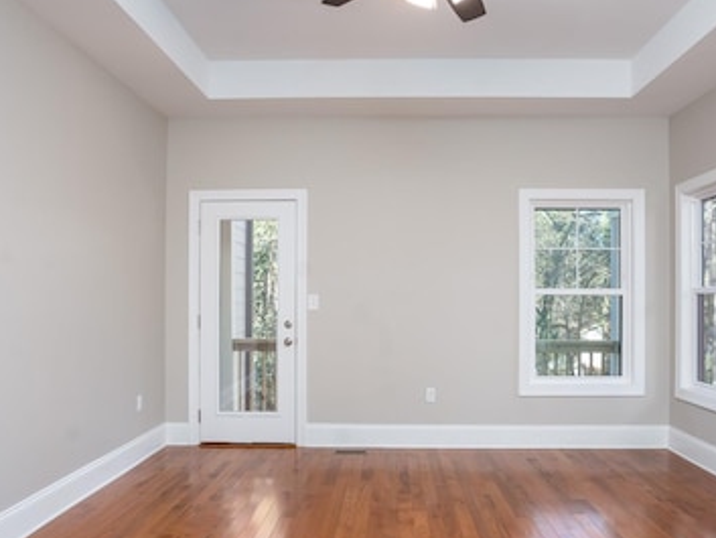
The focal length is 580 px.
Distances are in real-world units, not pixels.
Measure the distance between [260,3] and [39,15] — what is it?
3.76ft

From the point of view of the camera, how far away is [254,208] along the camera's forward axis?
15.4ft

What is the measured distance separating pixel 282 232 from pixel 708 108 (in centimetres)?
322

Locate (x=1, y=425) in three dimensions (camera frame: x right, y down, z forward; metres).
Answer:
(-1.67, 0.74, 2.76)

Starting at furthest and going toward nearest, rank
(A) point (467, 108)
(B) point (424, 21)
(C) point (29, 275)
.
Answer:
(A) point (467, 108)
(B) point (424, 21)
(C) point (29, 275)

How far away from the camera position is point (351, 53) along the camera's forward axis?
4065 mm

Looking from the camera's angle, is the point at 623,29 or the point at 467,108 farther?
the point at 467,108

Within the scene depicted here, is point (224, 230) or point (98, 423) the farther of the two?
point (224, 230)

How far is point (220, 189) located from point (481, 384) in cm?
260

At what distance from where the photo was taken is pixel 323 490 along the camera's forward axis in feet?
11.6

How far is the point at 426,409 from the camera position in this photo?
4.53m

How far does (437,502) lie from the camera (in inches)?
129

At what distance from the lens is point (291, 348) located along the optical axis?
15.1ft

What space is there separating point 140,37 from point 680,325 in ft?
13.6

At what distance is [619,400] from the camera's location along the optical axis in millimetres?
4453

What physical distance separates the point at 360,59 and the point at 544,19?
50.7 inches

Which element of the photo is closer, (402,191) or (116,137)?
(116,137)

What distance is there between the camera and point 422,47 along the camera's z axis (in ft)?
12.9

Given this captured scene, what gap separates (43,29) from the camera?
3.12 meters

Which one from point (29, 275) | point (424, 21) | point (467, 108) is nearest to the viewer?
point (29, 275)

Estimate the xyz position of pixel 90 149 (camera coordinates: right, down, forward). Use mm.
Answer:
(-1612, -719, 3576)

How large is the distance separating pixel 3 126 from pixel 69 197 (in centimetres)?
61

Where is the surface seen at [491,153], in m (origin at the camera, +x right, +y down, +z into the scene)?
(1.08, -0.92, 4.60)
